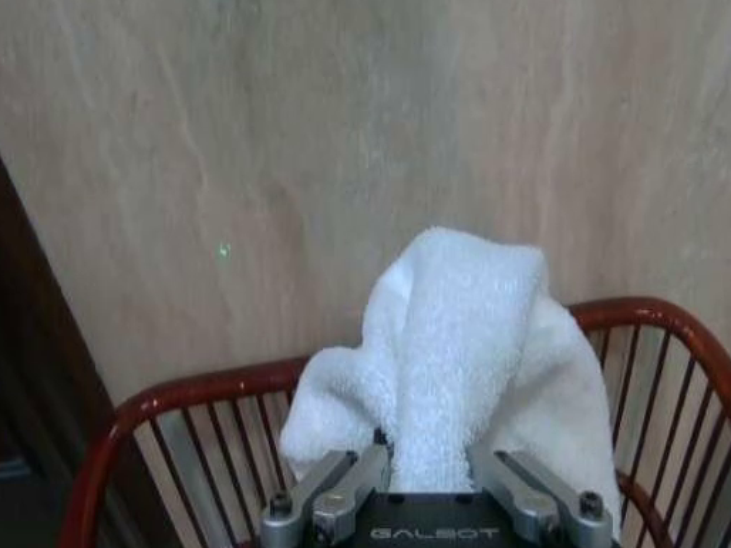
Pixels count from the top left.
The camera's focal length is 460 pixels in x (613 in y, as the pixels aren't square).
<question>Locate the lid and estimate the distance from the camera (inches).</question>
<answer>This photo doesn't show any lid.</answer>
